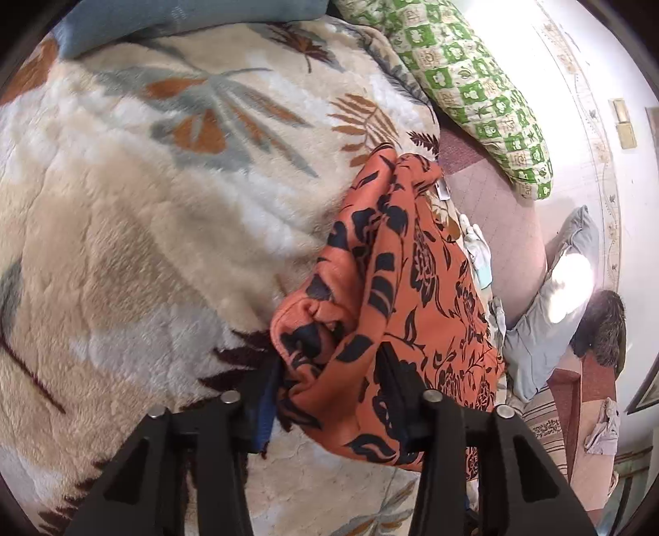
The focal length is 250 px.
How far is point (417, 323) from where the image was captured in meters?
0.18

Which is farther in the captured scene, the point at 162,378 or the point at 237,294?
the point at 237,294

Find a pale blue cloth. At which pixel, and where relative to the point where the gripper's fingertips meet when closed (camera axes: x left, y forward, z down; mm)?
(543,313), offset (-546, 337, 42)

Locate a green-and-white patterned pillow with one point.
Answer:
[482, 86]

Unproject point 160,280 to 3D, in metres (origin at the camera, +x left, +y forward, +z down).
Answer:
(0.061, 0.077, -0.001)

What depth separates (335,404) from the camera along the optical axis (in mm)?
93

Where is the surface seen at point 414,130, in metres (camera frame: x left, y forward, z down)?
(-0.140, 0.338, -0.248)

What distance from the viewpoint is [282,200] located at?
129mm

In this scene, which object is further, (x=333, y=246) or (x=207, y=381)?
(x=333, y=246)

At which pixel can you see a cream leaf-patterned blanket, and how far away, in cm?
(144,230), 7.0 cm

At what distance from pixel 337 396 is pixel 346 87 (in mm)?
293

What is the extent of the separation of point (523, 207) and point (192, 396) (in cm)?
64.0

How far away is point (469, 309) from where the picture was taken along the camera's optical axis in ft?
0.95

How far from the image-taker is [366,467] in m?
0.15

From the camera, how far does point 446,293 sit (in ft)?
0.76

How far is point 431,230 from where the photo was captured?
0.752 ft

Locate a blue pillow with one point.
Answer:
(164, 20)

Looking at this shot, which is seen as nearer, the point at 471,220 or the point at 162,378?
the point at 162,378

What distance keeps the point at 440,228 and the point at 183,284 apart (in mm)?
260

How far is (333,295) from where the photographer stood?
11.3 cm

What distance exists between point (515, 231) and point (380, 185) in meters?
0.50
